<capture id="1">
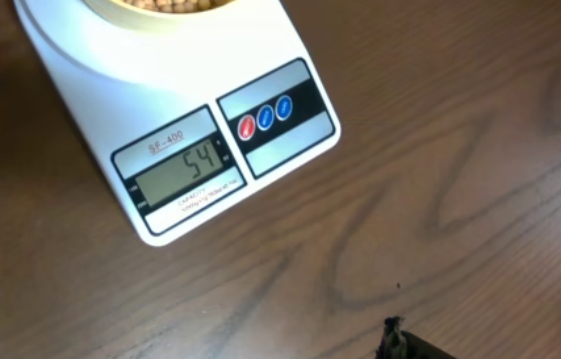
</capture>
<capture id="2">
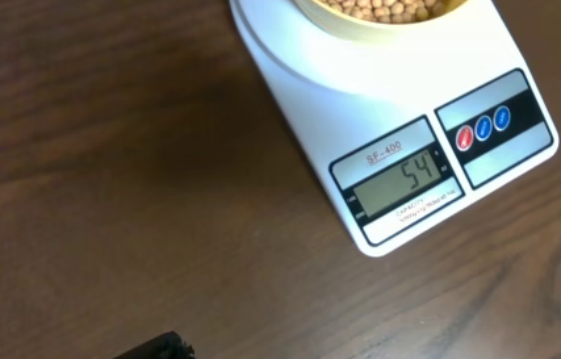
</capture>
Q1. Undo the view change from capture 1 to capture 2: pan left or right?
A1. Right.

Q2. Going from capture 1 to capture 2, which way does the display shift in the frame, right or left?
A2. Right.

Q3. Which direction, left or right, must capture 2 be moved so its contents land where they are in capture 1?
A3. Left.

